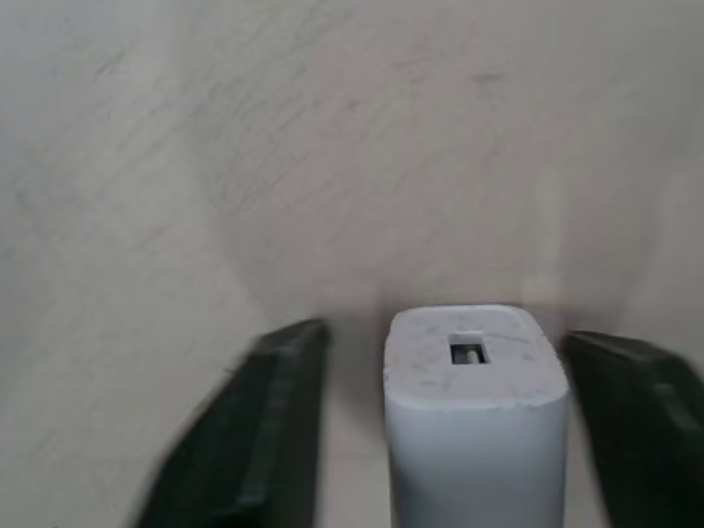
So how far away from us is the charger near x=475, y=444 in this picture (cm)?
7.6
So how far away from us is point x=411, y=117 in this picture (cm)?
9.6
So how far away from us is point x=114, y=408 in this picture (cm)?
11.5
